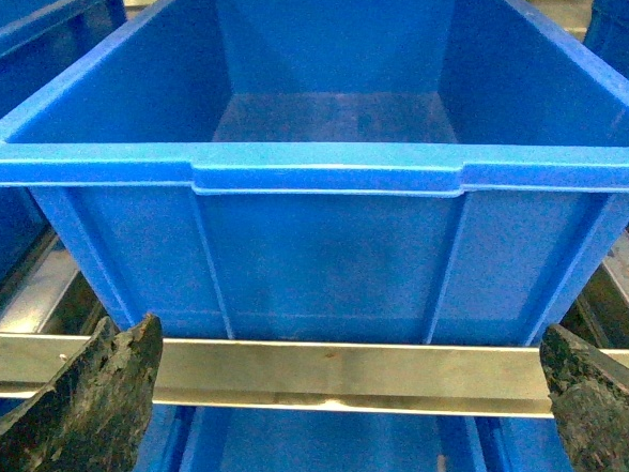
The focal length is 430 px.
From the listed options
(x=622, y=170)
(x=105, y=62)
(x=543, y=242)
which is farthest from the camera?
(x=105, y=62)

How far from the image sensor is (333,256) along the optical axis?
230 mm

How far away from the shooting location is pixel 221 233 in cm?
22.2

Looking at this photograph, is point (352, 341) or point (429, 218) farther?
point (352, 341)

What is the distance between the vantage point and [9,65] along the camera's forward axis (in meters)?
0.374

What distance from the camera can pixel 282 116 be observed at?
0.578 m

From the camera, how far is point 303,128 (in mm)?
554

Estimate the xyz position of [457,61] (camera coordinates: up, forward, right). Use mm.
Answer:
(211, 512, 173)

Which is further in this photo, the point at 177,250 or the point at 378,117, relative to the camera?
the point at 378,117

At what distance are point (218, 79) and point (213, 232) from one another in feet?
1.291

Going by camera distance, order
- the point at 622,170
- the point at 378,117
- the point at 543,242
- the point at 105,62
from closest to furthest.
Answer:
the point at 622,170
the point at 543,242
the point at 105,62
the point at 378,117

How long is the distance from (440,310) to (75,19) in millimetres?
517

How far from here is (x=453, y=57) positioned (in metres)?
0.533

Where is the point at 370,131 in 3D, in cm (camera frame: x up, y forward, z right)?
(13.4, 54.6, 7.2)

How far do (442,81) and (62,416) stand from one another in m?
0.611

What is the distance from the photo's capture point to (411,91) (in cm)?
62.2

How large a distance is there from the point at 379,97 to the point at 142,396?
590 mm

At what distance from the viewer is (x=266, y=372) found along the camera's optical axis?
11.18 inches

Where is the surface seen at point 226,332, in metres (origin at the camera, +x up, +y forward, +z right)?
(-0.065, 0.288, -0.060)

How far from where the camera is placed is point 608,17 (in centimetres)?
56.9

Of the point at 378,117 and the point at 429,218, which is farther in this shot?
the point at 378,117

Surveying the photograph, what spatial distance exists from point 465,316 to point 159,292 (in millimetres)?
189

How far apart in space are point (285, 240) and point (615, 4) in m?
0.609
